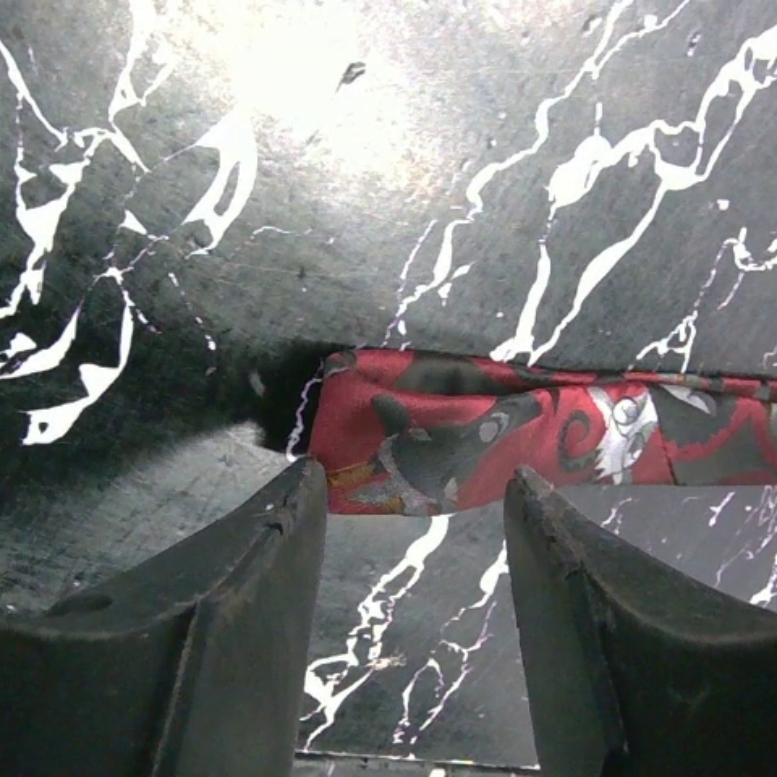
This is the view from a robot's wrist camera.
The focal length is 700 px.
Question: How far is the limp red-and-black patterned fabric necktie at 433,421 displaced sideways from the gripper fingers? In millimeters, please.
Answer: right: 5

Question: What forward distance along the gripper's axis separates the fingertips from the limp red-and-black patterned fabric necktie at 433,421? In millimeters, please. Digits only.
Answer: 17

